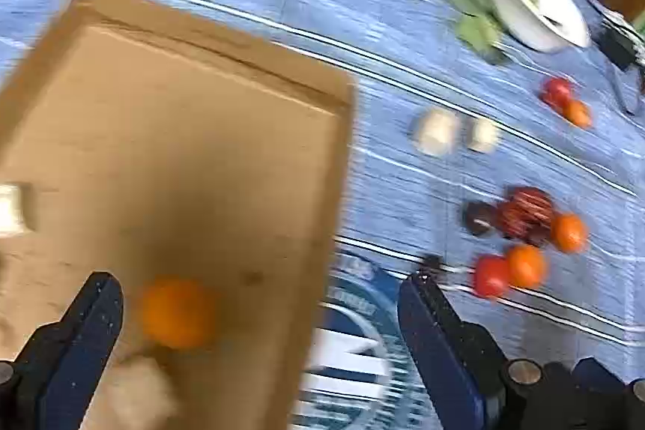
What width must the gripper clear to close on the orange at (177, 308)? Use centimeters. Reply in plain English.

A grasp on the orange at (177, 308) requires a jaw opening of about 4 cm.

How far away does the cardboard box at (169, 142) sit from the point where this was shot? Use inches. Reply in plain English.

From the viewpoint of this photo, the cardboard box at (169, 142) is 11 in away.

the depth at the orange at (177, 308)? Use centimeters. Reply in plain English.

The range from the camera to the orange at (177, 308) is 21 cm.

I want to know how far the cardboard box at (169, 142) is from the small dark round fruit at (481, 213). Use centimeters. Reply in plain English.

The distance separating the cardboard box at (169, 142) and the small dark round fruit at (481, 213) is roughly 22 cm.

